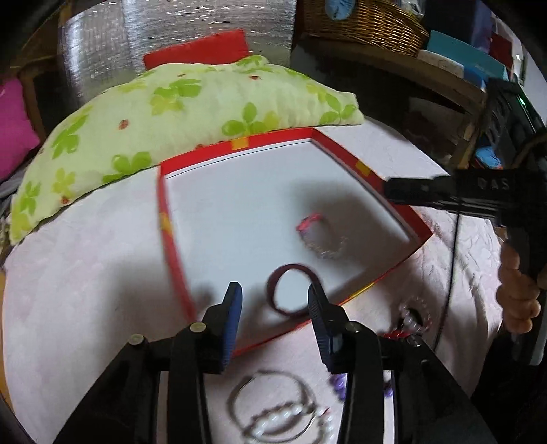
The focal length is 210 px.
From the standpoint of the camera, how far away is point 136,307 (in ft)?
0.54

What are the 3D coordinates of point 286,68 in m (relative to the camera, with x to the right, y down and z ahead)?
(0.041, -0.515, 0.499)

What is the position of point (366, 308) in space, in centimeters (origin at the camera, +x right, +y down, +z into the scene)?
(8.6, 6.9, 17.2)

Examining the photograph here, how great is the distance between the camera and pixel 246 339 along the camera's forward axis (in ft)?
0.49

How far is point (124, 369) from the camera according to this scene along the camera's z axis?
0.158 feet

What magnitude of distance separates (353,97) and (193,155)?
42.2 centimetres

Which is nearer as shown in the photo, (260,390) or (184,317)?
(260,390)

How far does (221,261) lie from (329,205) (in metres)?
0.14

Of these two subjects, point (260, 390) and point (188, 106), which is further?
point (188, 106)

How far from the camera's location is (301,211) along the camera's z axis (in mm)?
236

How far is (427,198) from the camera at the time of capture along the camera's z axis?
0.414 ft

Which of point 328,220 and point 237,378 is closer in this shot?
point 237,378

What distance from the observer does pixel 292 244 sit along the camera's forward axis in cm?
20.8

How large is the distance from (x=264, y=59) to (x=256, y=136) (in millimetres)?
478

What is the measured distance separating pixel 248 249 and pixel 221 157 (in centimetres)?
16.9

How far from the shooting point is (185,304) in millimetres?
144

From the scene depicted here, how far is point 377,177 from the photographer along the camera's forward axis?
25.5cm

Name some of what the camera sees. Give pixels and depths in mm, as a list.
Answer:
- green floral pillow (153, 113): 265 mm
- red-rimmed tray (170, 260): 162 mm
